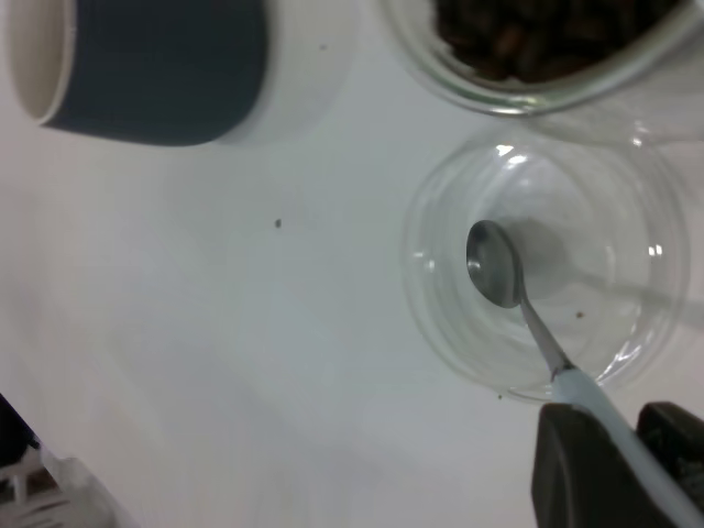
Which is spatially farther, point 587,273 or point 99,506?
point 99,506

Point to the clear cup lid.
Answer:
(595, 220)

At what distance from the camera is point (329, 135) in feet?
0.928

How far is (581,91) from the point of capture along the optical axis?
12.6cm

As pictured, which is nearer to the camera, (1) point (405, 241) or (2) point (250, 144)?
(1) point (405, 241)

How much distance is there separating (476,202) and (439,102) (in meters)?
0.039

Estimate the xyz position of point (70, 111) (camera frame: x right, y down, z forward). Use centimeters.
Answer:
(-10.5, -6.1, 25.8)

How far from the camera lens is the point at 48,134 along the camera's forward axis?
0.513 m

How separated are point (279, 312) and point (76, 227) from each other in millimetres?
246

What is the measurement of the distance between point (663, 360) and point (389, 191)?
0.115 m

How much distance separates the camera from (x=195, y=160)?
363 millimetres

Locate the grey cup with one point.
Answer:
[154,67]

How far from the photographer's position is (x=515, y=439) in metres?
0.229

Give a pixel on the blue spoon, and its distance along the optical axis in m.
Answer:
(495, 264), 0.219 m

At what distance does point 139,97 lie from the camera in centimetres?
26.6

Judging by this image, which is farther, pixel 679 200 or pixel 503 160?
pixel 503 160

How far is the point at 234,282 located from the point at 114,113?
11.1cm

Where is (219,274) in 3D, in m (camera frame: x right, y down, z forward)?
(-0.068, 0.002, 0.359)

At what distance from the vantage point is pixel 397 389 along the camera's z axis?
0.269m

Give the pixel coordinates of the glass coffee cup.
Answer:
(528, 54)

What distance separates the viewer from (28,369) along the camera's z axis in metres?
0.621
